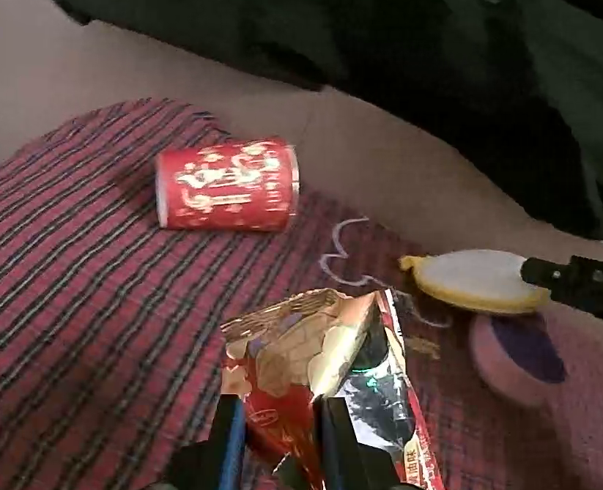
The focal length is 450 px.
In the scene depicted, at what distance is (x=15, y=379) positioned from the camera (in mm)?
165

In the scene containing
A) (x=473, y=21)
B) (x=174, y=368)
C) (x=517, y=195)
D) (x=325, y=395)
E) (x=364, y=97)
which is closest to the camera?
(x=325, y=395)

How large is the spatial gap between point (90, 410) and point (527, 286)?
282 mm

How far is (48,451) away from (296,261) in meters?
0.202

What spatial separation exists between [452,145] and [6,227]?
33.4cm

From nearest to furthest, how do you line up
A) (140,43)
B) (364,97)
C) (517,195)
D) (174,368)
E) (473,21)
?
(174,368) → (473,21) → (517,195) → (364,97) → (140,43)

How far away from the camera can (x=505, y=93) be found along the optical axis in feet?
0.938

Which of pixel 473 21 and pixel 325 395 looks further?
pixel 473 21

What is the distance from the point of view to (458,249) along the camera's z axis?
39.5 centimetres

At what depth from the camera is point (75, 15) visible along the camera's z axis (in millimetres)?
329

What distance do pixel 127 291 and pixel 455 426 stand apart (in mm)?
201

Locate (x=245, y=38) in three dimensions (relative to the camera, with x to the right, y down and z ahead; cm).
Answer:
(-4.3, -17.0, 33.9)

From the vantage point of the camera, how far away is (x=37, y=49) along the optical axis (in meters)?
0.427

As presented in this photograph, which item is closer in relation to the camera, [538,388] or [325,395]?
[325,395]

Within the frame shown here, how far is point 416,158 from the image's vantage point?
0.371 m

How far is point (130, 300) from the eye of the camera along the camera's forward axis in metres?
0.228

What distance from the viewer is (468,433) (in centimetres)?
23.4

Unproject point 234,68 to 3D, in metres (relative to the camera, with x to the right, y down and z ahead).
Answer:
(-0.059, -0.160, 0.381)

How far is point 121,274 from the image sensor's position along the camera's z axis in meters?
0.240

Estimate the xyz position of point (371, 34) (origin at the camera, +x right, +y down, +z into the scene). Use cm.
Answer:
(5.5, -16.5, 32.3)

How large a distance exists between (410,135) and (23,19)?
1.497 feet

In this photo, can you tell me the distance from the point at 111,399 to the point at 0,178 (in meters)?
0.193

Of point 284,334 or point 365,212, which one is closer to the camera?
point 284,334
